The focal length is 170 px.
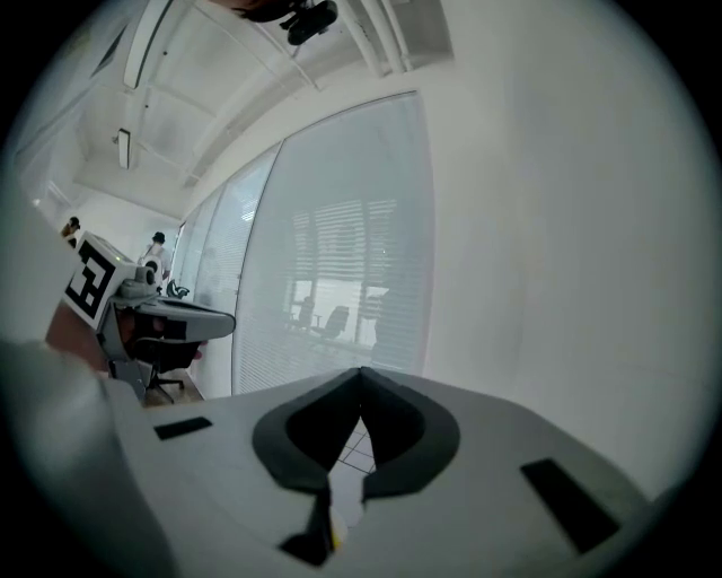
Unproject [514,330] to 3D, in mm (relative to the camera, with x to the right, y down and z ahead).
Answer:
(428, 122, 366)

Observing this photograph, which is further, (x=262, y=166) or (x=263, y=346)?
(x=262, y=166)

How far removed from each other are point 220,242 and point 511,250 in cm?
185.8

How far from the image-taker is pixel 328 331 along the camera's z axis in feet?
2.08

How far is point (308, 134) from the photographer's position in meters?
0.93

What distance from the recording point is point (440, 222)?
0.50 m

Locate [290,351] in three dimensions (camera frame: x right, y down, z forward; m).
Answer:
(-0.308, 0.292, 0.701)

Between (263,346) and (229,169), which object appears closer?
(263,346)

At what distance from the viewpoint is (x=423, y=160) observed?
566mm

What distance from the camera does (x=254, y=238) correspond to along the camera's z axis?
3.101ft

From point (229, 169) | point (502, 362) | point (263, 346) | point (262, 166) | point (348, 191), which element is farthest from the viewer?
point (229, 169)

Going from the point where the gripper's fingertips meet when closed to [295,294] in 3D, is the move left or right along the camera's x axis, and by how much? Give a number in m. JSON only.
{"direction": "left", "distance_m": 0.281}

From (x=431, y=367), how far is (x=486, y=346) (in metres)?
0.17

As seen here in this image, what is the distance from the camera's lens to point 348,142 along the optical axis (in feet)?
2.47

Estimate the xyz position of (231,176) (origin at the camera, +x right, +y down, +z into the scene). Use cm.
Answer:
(-143.3, -122.8, 144.6)

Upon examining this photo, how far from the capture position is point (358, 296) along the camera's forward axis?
0.60 m

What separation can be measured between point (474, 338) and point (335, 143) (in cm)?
111.5

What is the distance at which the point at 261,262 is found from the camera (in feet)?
2.86

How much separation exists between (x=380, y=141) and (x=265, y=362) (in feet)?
4.04

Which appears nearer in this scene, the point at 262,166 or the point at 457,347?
the point at 457,347

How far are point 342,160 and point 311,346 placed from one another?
884 mm

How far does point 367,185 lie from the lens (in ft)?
2.15

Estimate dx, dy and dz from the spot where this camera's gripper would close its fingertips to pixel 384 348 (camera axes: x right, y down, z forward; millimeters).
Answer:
(88, 153, 435)

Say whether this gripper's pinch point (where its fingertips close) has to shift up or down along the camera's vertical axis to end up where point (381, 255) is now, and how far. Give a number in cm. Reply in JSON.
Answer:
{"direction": "up", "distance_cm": 15.9}

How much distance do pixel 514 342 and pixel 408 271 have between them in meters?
0.38

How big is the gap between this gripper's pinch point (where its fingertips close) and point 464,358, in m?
0.46

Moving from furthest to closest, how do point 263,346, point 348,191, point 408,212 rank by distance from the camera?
1. point 263,346
2. point 348,191
3. point 408,212
